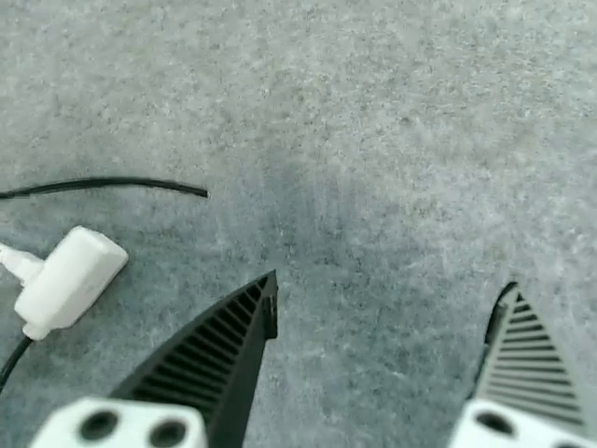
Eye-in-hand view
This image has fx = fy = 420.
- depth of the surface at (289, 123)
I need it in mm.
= 254
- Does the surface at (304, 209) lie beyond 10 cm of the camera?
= Yes.
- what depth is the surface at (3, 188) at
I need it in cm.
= 25.3
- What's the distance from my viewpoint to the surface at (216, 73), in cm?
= 27.4
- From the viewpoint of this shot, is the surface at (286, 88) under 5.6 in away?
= No.
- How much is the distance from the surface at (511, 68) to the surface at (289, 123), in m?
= 0.139
